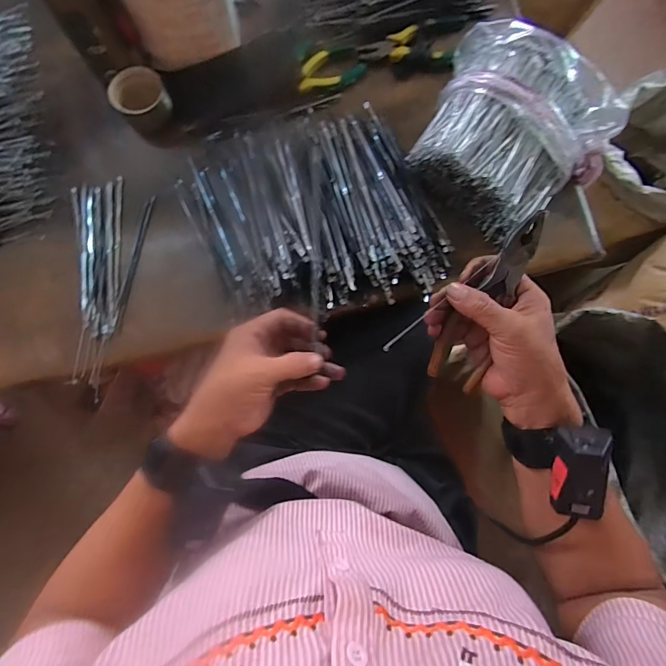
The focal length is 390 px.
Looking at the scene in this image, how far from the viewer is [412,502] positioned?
39.8 centimetres

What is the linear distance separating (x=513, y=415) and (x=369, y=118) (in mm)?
385

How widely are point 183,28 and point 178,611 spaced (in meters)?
0.57

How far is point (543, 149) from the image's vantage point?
0.45 meters

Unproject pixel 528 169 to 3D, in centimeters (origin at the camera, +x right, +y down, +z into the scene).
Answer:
(22.1, -18.6, 44.2)

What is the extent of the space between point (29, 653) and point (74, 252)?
400mm

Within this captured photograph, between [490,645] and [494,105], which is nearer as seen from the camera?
[490,645]

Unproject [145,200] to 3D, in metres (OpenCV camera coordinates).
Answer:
(-0.240, -0.170, 0.494)

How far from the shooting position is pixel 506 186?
1.418 feet

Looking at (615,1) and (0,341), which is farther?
(615,1)

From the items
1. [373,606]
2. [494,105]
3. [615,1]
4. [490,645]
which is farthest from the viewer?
[615,1]

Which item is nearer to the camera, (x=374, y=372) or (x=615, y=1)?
(x=374, y=372)

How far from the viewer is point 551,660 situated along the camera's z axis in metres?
0.20

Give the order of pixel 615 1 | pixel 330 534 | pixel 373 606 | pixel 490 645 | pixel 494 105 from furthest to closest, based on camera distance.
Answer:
pixel 615 1 > pixel 494 105 > pixel 330 534 > pixel 373 606 > pixel 490 645

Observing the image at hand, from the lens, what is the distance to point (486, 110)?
0.43 metres

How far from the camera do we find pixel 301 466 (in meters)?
0.39

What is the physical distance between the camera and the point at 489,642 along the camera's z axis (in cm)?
20.1

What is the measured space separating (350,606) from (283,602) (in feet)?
0.12

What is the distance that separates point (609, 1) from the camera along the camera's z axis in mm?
1362

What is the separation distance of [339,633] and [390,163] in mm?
457

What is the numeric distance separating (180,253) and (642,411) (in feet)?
2.67

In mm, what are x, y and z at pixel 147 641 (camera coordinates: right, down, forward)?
(-98, 163, 210)

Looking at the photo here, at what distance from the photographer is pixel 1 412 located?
19.88 inches
